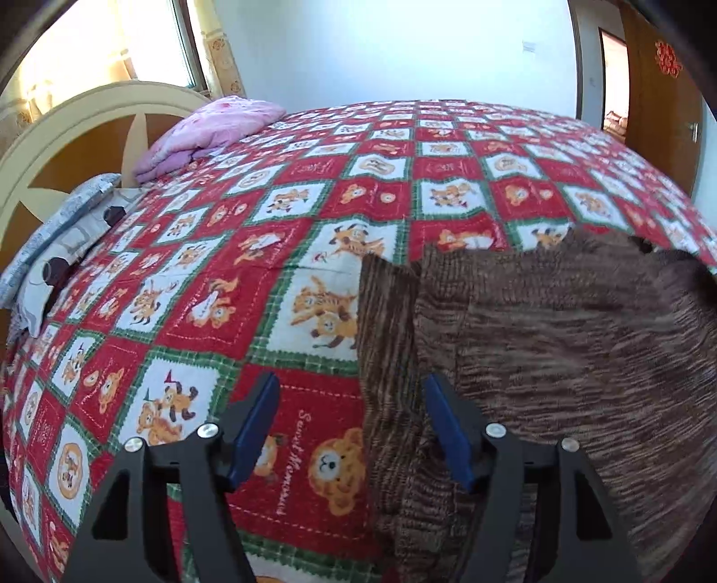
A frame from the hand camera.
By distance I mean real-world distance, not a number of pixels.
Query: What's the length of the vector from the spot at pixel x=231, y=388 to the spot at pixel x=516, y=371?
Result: 153 millimetres.
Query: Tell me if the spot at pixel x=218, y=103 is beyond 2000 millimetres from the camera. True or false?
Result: False.
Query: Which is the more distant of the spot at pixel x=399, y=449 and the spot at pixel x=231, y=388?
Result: The spot at pixel x=231, y=388.
